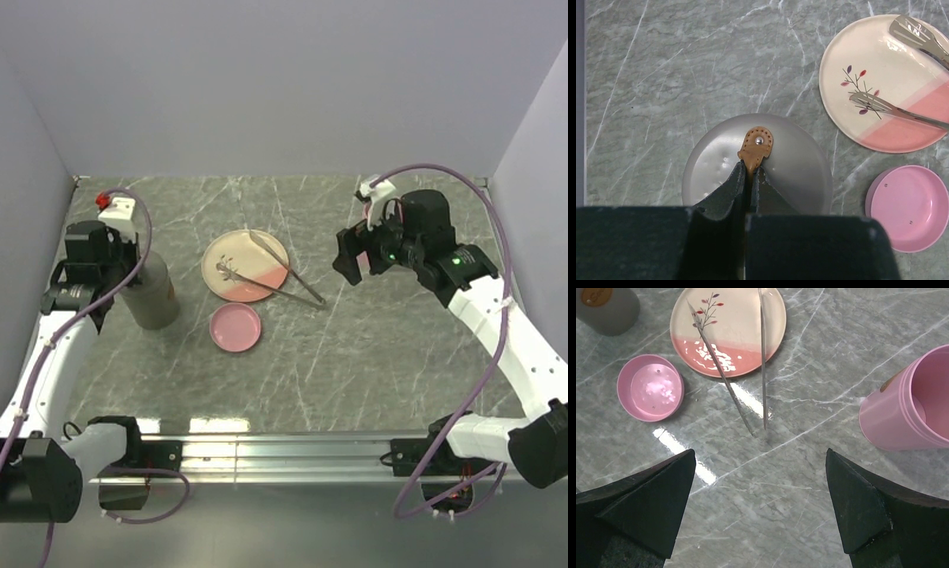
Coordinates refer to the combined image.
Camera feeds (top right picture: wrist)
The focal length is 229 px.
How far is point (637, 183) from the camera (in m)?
0.338
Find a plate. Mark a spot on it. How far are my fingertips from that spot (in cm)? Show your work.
Where the fingertips would meet: at (752, 168), depth ≈ 14.9 cm
Plate: at (893, 70), depth ≈ 33.7 cm
Forward = object depth - fingertip depth = 33.7 - 14.9 = 18.8 cm
Right of the fingertips ≈ 20.3 cm
Down from the fingertips ≈ -12.3 cm
Distance = √(forward² + right² + down²) = √(18.8² + 20.3² + (-12.3)²) = 30.3 cm
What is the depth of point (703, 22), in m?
0.366
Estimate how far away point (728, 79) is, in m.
0.352
